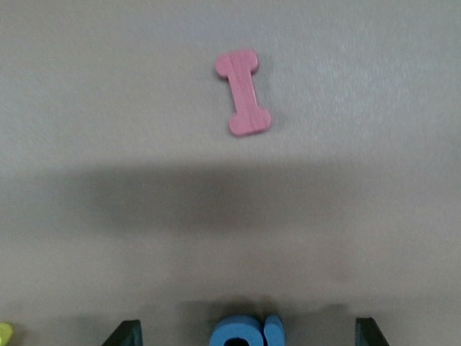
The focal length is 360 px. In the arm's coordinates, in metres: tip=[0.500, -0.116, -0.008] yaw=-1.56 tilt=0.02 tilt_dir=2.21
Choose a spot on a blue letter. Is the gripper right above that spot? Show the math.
Blue letter: pixel (246, 343)
Where the gripper would land: (249, 324)
Gap right in the image ≈ -0.001 m
Gap up in the image ≈ -0.008 m
Image right, in the arm's axes = (cos(yaw), sin(yaw)) = (cos(-1.56), sin(-1.56)) = (0.011, -1.000)
Image up, in the arm's axes = (-sin(yaw), cos(yaw)) = (1.000, 0.011)
Move = gap right · image right + gap up · image up = -0.001 · (0.011, -1.000) + (-0.008) · (1.000, 0.011) = (-0.008, 0.001) m
Target = tip + move = (0.500, -0.116) + (-0.008, 0.001) = (0.492, -0.115) m
Length of the move = √((-0.008)² + 0.001²) = 0.008 m
Lined up (within 0.02 m)? 0.008 < 0.02, so yes
